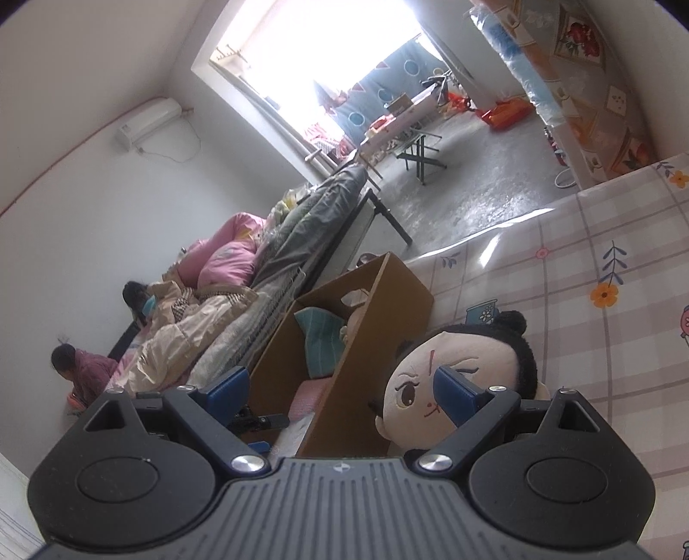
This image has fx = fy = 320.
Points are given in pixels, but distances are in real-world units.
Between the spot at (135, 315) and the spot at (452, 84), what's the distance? 3.48 m
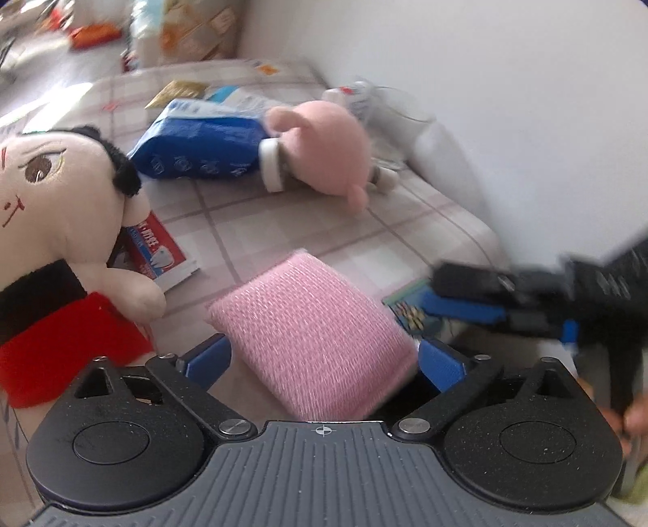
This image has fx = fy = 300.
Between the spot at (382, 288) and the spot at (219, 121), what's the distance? 0.19 m
